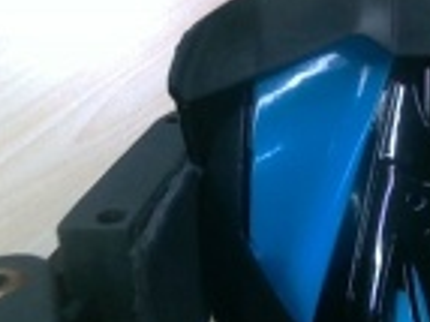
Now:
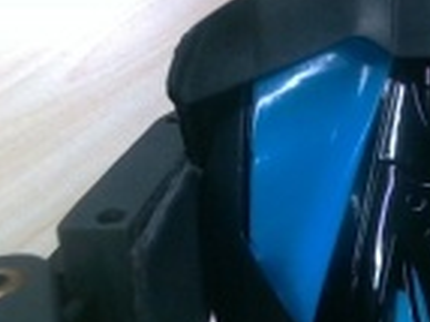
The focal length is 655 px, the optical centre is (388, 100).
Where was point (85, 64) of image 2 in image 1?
[93, 124]
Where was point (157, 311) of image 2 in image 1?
on the gripper
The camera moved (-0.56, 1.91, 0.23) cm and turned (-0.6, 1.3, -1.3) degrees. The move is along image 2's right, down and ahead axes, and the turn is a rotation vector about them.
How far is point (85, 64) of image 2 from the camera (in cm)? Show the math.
Match in image 1: (93, 124)
Lens distortion: small
With the camera's turn undone = (93, 124) rotated by (0.6, -1.3, 1.3) degrees = (75, 110)
Shift in y = 110 - 64 = 46 px
Pixels from centre = 110 - 100 = 10 px
Depth = (focal length · move down - pixels from centre · move ahead) / shift = (655 · 1.91 - 10 · 0.23) / 46 = (1251.05 - 2.3) / 46 = 1248.75 / 46 = 27.1 cm
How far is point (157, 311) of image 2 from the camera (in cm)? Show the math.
Match in image 1: it moves with the camera, so can't triangulate
Depth by eye ≈ 6.8 cm
